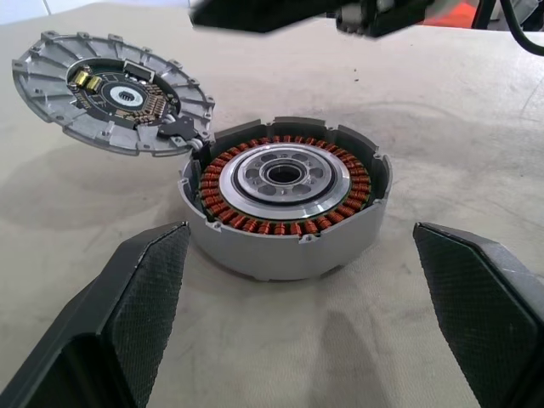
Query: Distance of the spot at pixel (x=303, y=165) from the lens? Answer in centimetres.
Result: 15.7 cm
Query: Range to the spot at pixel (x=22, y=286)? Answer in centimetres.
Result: 13.4 cm
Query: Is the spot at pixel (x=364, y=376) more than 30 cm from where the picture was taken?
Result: no
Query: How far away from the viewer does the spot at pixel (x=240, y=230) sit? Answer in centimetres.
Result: 13.0 cm
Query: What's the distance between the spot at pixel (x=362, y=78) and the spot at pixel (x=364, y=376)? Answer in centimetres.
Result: 27.0 cm
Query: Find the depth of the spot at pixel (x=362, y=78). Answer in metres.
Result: 0.306 m
